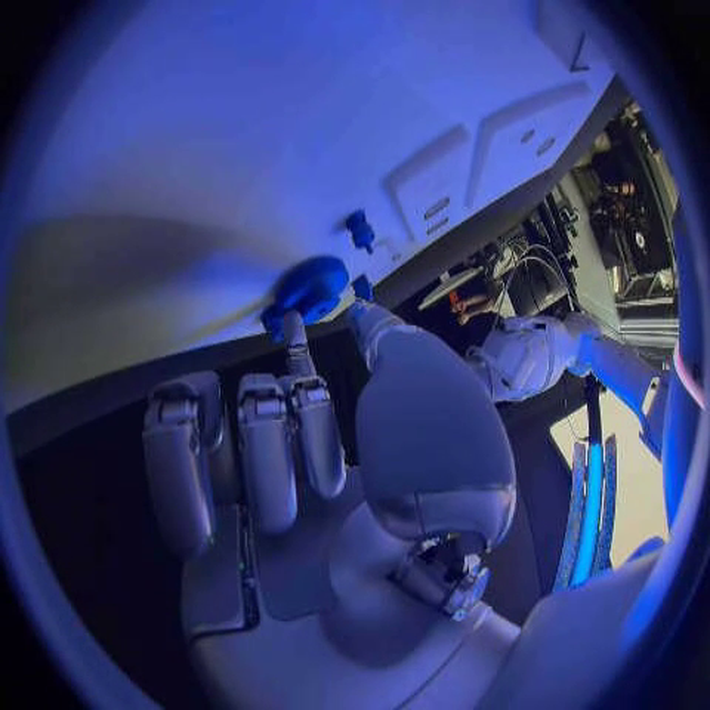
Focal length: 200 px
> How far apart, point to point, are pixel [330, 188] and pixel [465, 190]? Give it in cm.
roughly 11.9 centimetres
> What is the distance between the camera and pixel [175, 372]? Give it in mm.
roughly 139 millimetres
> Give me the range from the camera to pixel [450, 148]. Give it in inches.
roughly 3.0 inches
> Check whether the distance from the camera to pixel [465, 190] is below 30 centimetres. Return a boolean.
true
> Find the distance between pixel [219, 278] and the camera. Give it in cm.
roughly 9.0 centimetres
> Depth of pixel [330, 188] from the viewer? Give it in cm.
roughly 8.1 centimetres
